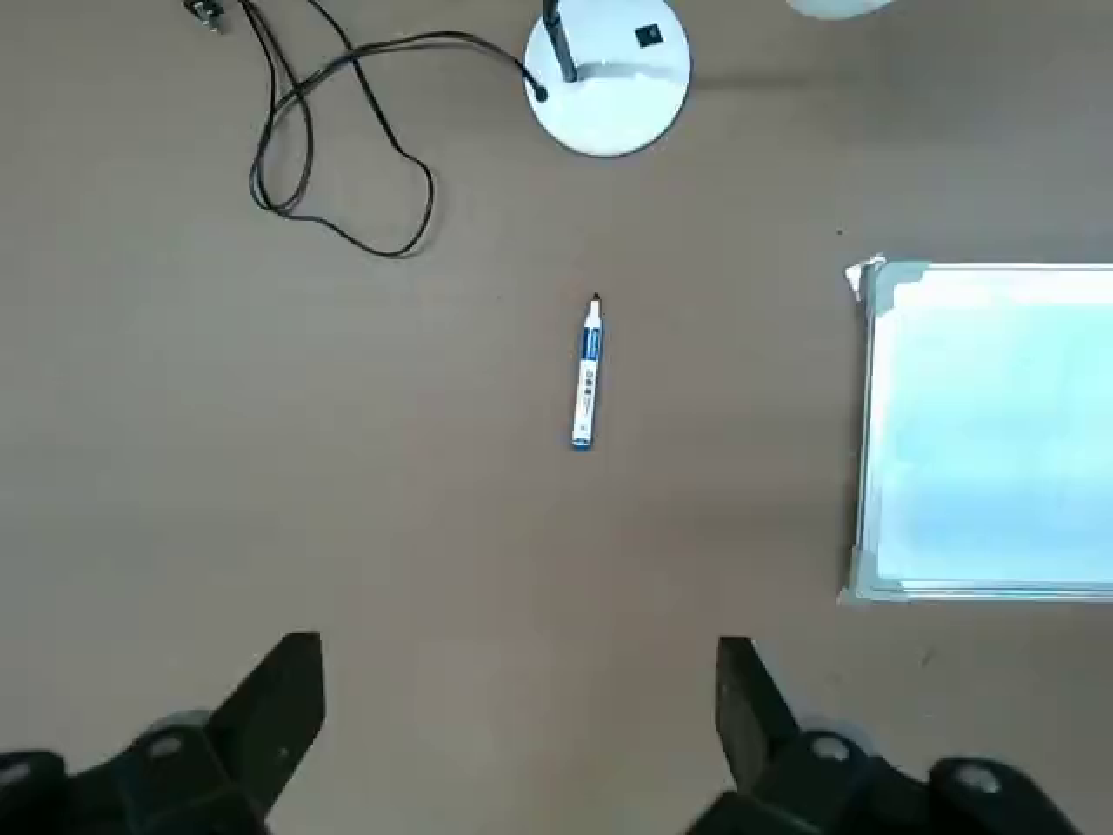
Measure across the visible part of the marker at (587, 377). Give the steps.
Actual size: about 13.3 cm
Edge pixels: (581, 447), (596, 295)
Size in the image = sqrt((596 - 581)^2 + (447 - 295)^2) = 153 px
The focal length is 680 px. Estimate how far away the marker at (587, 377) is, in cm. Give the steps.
Distance = focal length * actual size / size in the image = 680 * 13.3 / 153 = 59.1 cm
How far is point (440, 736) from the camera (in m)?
0.639
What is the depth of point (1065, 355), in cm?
57.2
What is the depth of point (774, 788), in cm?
8.6
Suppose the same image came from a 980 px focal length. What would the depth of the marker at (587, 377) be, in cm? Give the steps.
Distance = focal length * actual size / size in the image = 980 * 13.3 / 153 = 85.2 cm
